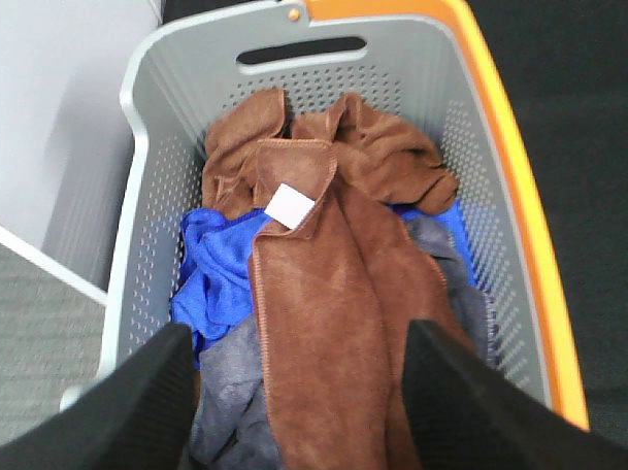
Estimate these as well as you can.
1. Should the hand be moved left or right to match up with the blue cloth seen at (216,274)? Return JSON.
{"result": "left"}
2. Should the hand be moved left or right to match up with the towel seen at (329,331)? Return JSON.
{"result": "right"}
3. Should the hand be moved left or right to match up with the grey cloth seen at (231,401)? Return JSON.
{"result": "left"}
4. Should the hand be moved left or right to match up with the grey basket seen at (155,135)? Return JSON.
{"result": "left"}
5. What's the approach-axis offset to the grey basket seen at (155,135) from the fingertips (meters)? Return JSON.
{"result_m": 0.315}
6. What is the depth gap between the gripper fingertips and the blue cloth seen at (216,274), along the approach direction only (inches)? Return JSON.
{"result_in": 11.0}
